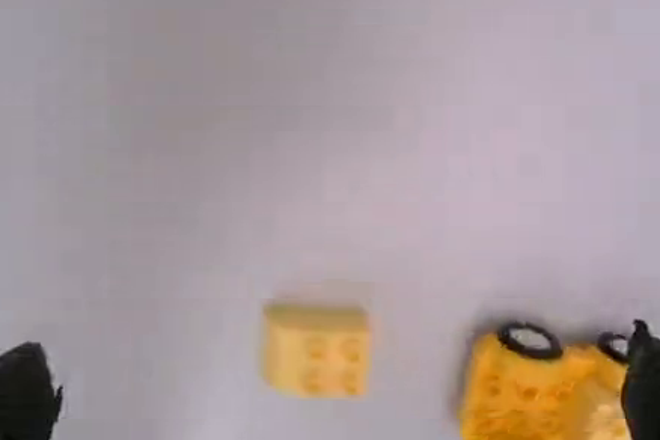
The real-world width of the studded yellow block near 315,351 is close to 50 mm.
The z-distance from the camera to the studded yellow block near 315,351 is 254 mm.
